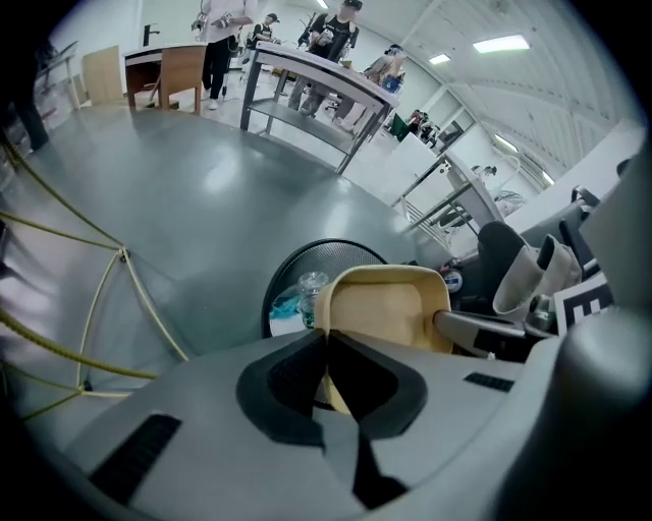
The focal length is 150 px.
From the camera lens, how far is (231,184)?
493mm

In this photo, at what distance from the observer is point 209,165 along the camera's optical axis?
0.482 metres

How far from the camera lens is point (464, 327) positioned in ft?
0.366

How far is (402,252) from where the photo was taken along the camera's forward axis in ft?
2.499

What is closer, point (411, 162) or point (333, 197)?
point (333, 197)

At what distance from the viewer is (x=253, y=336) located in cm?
34.0

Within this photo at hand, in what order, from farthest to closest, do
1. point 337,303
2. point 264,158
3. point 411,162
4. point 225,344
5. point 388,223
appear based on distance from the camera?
point 411,162, point 388,223, point 264,158, point 225,344, point 337,303

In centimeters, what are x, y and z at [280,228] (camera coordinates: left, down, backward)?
(16.1, -10.7, -50.8)

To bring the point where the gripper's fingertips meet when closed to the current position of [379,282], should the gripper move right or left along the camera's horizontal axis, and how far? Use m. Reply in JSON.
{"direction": "right", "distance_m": 0.048}

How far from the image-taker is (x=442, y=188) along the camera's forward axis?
9.386 ft

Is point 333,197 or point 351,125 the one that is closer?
point 333,197

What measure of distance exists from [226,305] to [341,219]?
1.757ft

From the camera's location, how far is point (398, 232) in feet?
2.703

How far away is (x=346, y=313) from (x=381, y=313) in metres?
0.042

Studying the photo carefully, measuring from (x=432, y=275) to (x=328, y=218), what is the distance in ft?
1.673

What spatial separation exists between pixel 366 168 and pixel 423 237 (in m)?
1.340

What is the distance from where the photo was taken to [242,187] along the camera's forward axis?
50.8 centimetres

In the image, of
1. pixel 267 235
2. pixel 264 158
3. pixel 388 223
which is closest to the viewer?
pixel 267 235

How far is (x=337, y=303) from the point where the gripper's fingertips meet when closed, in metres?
0.040

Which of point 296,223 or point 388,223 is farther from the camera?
point 388,223

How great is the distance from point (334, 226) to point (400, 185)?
6.805 feet

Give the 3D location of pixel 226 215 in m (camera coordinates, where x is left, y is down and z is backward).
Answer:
(0.330, -0.145, -0.440)

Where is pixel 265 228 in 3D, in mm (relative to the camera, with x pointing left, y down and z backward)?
(206, -103, -482)

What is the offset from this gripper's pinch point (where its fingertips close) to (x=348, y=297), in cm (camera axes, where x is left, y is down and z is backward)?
(-1.3, -1.5, -4.2)

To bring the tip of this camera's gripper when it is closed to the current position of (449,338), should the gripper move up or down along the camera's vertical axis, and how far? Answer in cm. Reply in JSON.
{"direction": "down", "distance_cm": 3.0}

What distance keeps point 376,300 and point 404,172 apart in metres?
3.283

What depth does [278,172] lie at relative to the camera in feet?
2.024
